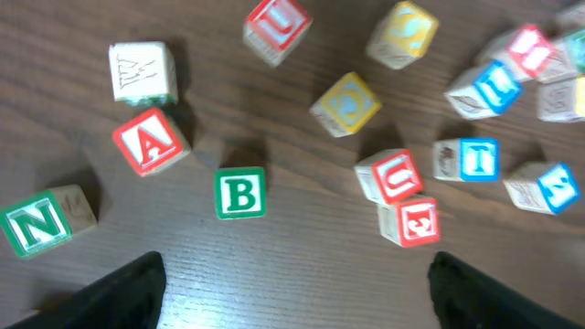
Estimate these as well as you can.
Operator: Hey, is the block at (348, 104) within 5.9 centimetres of your fingertips right now? (Y/N)
Robot: N.
Operator: Relative to the gripper, is the red-faced cube at (153, 145) on the left? (Y/N)
Robot: Y.
Operator: Forward distance along the approach axis, fingertips to the red-faced cube at (153, 145)?
Robot: 8.6 centimetres.
